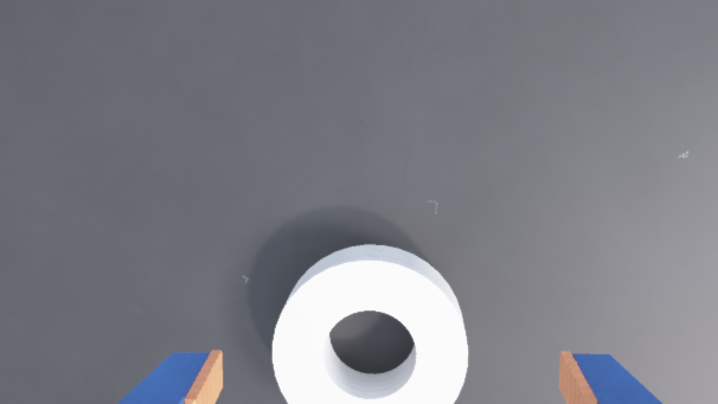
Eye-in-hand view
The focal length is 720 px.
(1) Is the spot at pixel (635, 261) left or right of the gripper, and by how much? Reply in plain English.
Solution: The TCP must translate sideways to align with the spot at pixel (635, 261), by 8.8 cm to the right.
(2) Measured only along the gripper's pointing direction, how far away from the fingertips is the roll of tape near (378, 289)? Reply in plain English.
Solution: Along the tool axis, the roll of tape near (378, 289) sits beyond the tool tip by 10.1 cm.
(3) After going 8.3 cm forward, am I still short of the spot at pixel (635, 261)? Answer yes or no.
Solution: Yes.
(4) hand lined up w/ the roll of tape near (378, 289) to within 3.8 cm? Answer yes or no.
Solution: Yes.
